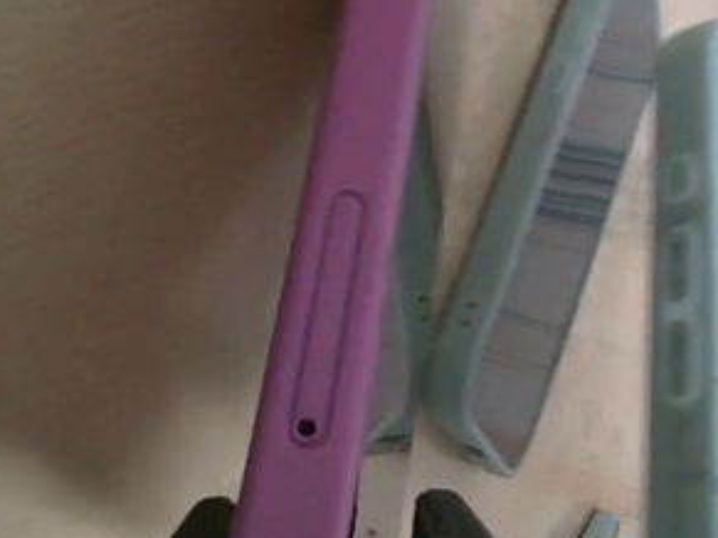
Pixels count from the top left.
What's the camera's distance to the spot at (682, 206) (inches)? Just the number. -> 5.6
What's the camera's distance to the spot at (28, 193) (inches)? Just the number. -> 3.9
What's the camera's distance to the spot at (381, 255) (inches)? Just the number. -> 2.9
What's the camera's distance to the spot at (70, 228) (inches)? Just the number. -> 4.2
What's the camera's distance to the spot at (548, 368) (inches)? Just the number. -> 10.9
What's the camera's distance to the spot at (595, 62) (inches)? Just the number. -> 9.7
